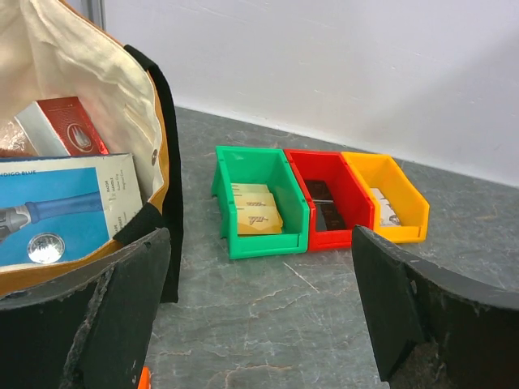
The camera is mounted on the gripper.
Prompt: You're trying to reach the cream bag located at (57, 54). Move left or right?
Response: left

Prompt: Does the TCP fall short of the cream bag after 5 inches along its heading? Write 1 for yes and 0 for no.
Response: 1

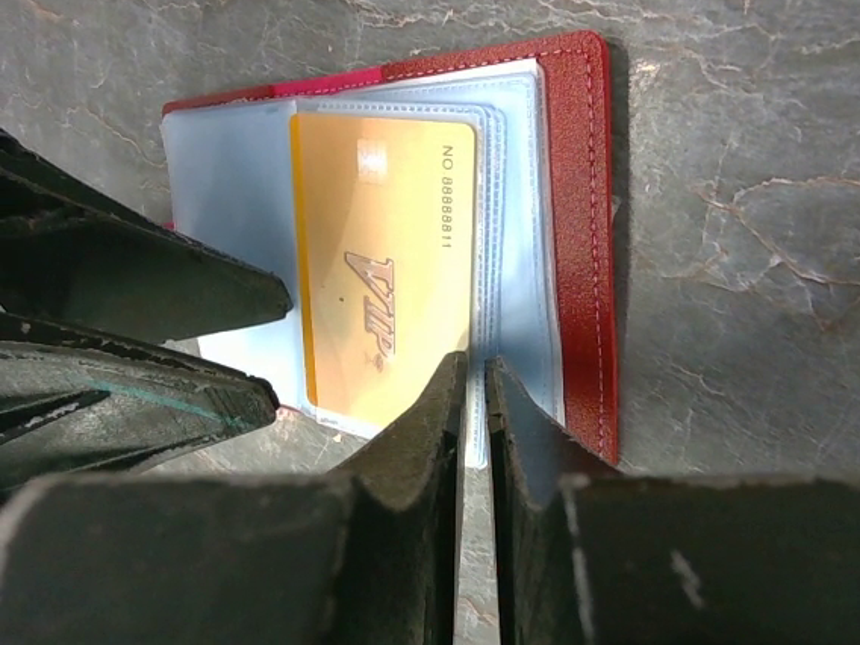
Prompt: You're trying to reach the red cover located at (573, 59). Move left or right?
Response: right

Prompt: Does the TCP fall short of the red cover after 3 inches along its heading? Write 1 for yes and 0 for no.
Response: 0

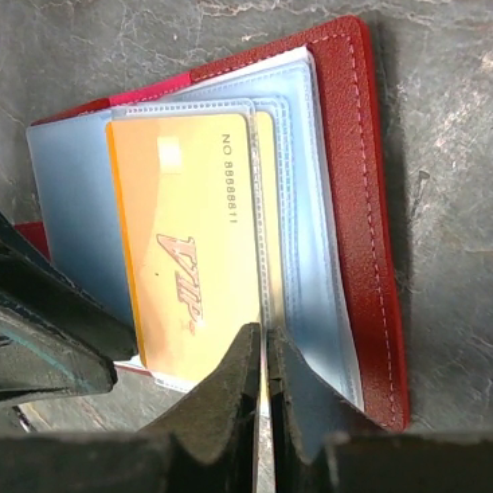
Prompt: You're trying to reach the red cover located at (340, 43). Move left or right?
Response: right

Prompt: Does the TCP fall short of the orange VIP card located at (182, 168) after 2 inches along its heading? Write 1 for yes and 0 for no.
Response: 0

